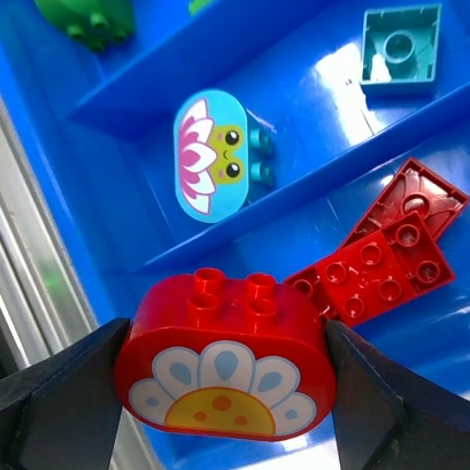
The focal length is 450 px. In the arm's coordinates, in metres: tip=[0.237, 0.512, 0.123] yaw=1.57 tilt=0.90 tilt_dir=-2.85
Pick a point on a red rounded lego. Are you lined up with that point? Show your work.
Red rounded lego: at (225, 374)
Where the gripper would land if it went straight down: (226, 330)
Gap right in the image ≈ 0.010 m
Gap up in the image ≈ -0.008 m
Image right, in the arm's axes = (cos(yaw), sin(yaw)) = (cos(1.57), sin(1.57)) = (0.001, 1.000)
Image up, in the arm's axes = (-sin(yaw), cos(yaw)) = (-1.000, 0.001)
Move = gap right · image right + gap up · image up = 0.010 · (0.001, 1.000) + (-0.008) · (-1.000, 0.001) = (0.008, 0.010) m
Target = tip + move = (0.237, 0.512) + (0.008, 0.010) = (0.245, 0.522) m
Length of the move = √(0.008² + 0.010²) = 0.013 m
Lined up (within 0.02 m)? 0.013 < 0.02, so yes
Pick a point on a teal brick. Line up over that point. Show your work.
Teal brick: at (401, 48)
Where the gripper would land if it went straight down: (226, 330)
Gap right in the image ≈ 0.052 m
Gap up in the image ≈ 0.118 m
Image right, in the arm's axes = (cos(yaw), sin(yaw)) = (cos(1.57), sin(1.57)) = (0.001, 1.000)
Image up, in the arm's axes = (-sin(yaw), cos(yaw)) = (-1.000, 0.001)
Move = gap right · image right + gap up · image up = 0.052 · (0.001, 1.000) + 0.118 · (-1.000, 0.001) = (-0.118, 0.052) m
Target = tip + move = (0.237, 0.512) + (-0.118, 0.052) = (0.119, 0.564) m
Length of the move = √((-0.118)² + 0.052²) = 0.129 m
Already lined up (within 0.02 m)? 0.129 ≥ 0.02, so no
